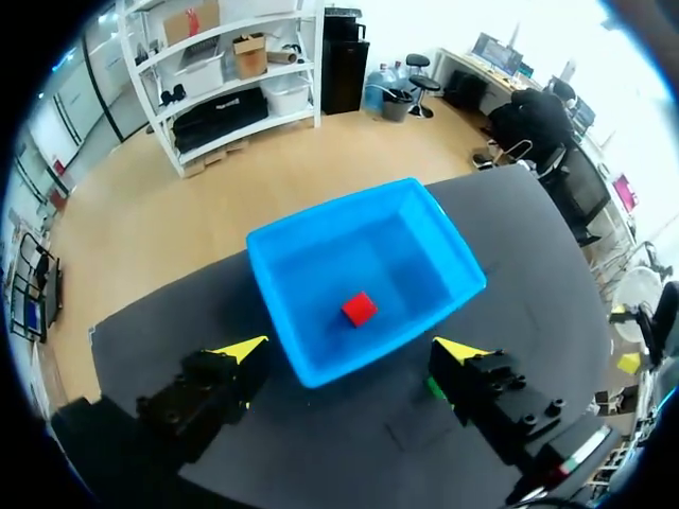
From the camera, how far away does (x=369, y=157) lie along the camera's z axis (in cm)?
137.9

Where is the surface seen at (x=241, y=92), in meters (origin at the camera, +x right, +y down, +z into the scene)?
(-0.792, -1.219, 1.148)

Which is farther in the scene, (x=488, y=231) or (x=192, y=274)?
(x=488, y=231)

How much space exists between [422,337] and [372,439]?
148 mm

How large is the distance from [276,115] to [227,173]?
556mm

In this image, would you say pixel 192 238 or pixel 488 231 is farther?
pixel 192 238

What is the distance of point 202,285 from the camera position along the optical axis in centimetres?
26.4

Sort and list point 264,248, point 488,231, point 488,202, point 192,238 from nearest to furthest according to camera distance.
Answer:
point 264,248, point 488,231, point 488,202, point 192,238

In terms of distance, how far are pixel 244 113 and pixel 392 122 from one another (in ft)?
3.859

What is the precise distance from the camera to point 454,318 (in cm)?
27.6

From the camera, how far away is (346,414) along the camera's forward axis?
219 millimetres

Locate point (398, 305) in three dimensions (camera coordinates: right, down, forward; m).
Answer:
(0.061, 0.059, 0.274)

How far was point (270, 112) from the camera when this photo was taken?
1311mm

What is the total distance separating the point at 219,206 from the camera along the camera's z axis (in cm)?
113.0

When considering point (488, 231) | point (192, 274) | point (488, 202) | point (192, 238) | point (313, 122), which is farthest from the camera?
point (313, 122)

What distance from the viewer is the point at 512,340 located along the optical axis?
26.7cm

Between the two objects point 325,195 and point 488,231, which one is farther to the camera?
point 325,195

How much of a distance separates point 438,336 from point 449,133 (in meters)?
2.046

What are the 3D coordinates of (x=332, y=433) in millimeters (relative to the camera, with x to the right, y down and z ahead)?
(-20, 208, 208)

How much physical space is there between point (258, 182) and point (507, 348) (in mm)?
1380

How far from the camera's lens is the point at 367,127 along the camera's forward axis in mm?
1532

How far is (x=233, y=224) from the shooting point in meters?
1.090

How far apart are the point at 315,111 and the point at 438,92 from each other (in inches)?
63.21
